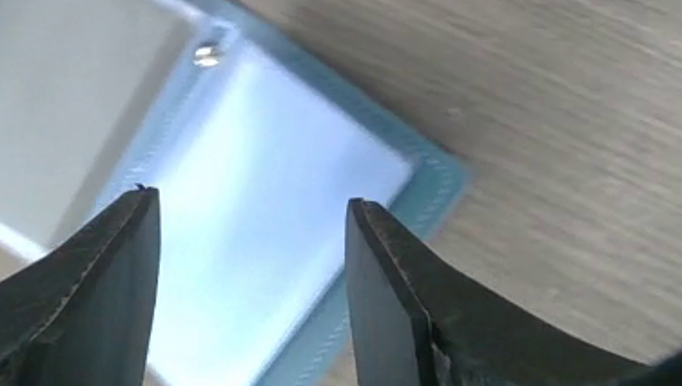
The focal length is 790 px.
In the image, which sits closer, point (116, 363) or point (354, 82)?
point (116, 363)

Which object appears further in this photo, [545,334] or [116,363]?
[116,363]

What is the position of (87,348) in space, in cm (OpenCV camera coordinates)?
(-3.0, 1.8, 9.1)

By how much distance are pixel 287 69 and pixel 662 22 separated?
0.097m

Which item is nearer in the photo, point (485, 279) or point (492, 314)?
point (492, 314)

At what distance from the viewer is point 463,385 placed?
0.067 metres

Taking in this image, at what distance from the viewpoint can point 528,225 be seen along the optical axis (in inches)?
8.85

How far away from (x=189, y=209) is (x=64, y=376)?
143 millimetres

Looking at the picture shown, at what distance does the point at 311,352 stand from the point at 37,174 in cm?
9.7

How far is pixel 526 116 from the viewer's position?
8.52 inches

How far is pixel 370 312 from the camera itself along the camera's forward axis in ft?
0.378

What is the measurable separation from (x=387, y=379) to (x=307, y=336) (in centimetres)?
13.1

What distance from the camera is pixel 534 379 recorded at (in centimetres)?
6.9

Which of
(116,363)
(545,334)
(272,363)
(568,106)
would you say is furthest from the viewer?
(272,363)

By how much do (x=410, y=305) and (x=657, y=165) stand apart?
0.144 meters

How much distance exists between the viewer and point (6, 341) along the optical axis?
0.078 meters

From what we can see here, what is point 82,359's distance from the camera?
89 mm

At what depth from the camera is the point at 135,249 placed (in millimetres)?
124

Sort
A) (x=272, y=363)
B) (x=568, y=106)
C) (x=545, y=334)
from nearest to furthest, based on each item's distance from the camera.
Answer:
(x=545, y=334)
(x=568, y=106)
(x=272, y=363)

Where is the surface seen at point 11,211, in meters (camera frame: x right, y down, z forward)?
(-0.102, 0.006, 0.234)

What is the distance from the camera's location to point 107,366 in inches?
4.11

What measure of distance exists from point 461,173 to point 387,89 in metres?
0.031

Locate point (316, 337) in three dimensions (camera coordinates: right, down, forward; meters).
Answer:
(-0.008, 0.042, 0.231)
